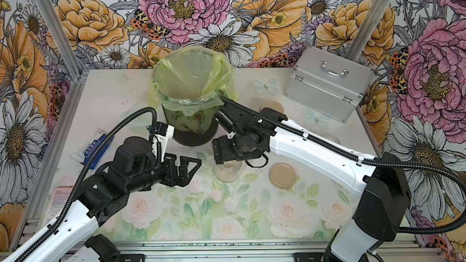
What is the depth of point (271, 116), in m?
0.585
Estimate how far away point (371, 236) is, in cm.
48.9
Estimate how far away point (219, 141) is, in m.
0.740
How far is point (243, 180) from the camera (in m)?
0.921
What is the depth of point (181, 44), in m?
1.174
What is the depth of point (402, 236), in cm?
81.8
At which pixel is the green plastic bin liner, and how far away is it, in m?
(192, 81), 0.941 m
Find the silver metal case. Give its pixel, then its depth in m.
(332, 84), 0.984 m
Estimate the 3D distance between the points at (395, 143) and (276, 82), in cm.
47.3
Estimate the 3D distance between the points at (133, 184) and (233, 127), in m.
0.253
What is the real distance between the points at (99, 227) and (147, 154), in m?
0.160
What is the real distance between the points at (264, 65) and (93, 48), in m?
0.750
